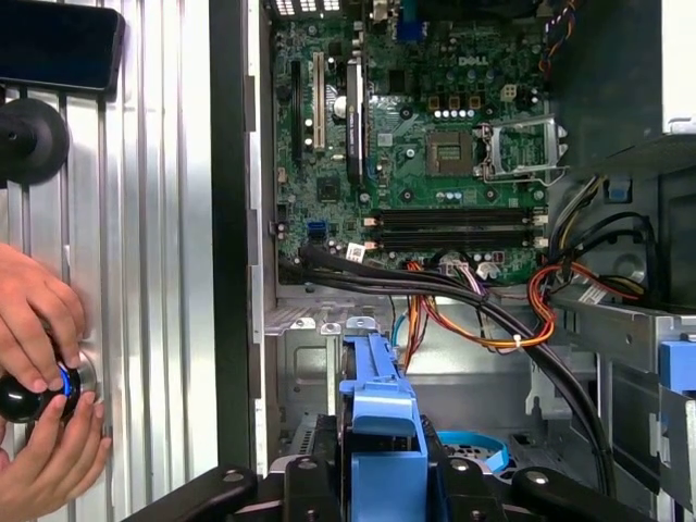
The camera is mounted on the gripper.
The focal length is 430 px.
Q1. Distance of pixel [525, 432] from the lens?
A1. 15.8 in

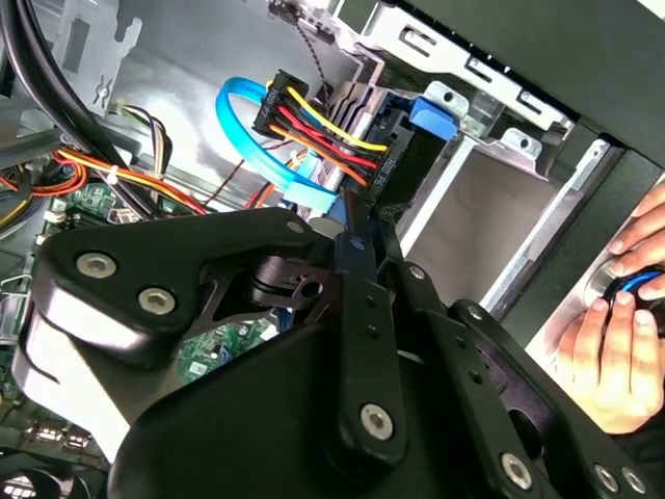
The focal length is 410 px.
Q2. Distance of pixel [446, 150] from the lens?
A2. 6.4 in

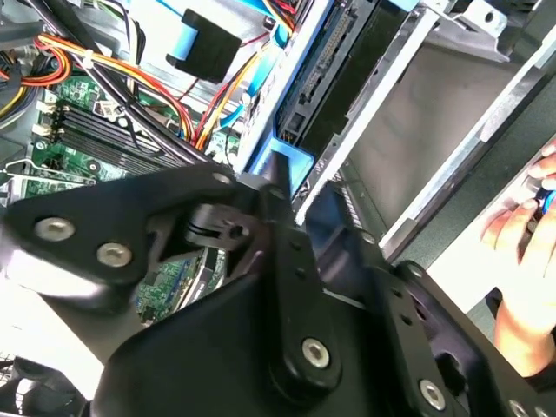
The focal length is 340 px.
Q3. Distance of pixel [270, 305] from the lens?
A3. 2.9 in

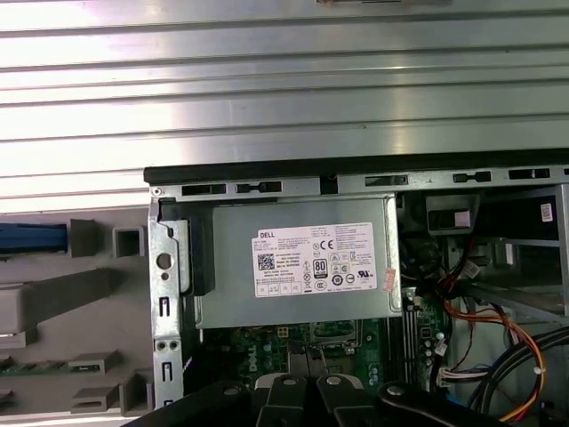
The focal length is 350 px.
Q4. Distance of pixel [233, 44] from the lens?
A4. 15.2 in

